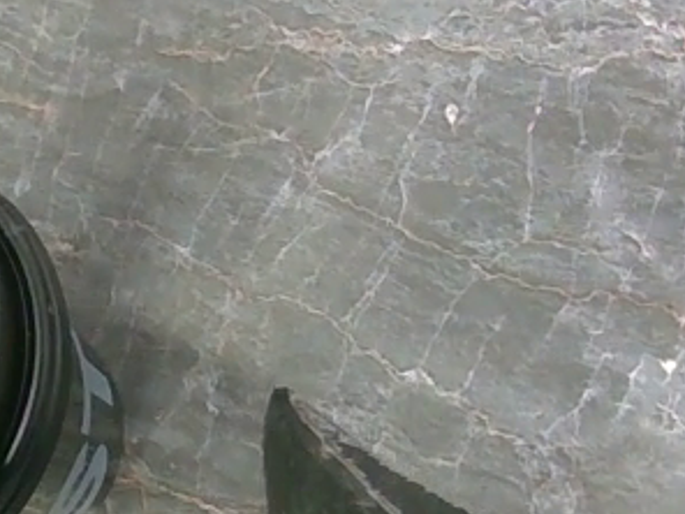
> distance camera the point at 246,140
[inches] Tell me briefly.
I'd say 11.0 inches.
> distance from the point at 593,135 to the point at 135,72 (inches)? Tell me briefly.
Close to 4.8 inches.
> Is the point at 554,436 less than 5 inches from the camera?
no
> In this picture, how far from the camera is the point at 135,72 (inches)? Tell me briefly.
Estimated at 11.3 inches.
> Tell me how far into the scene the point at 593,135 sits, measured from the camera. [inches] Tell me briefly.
Maybe 10.6 inches.
